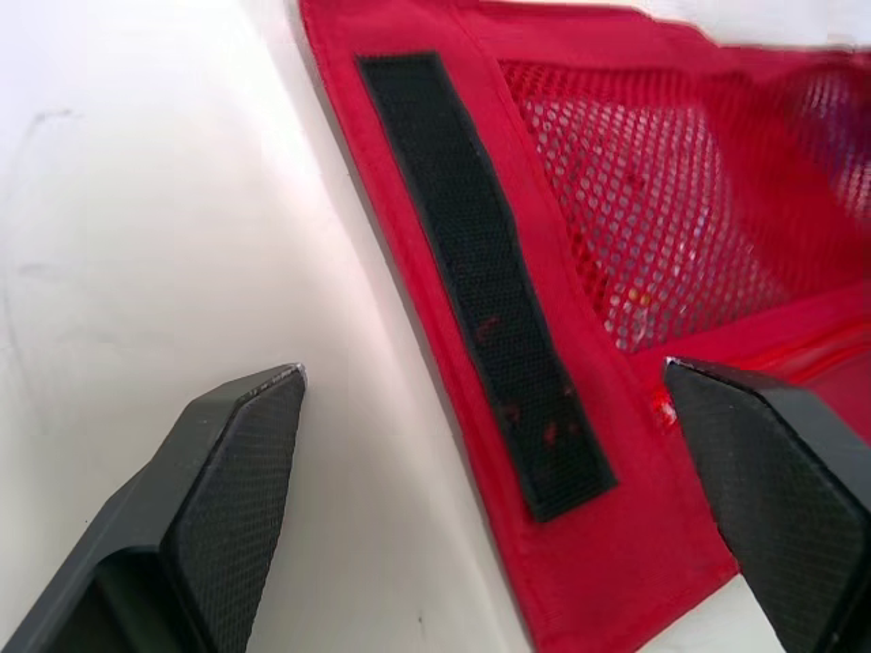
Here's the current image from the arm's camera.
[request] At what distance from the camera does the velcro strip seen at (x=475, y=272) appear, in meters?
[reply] around 0.115 m
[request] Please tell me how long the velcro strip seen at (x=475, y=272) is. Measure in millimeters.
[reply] around 110 mm
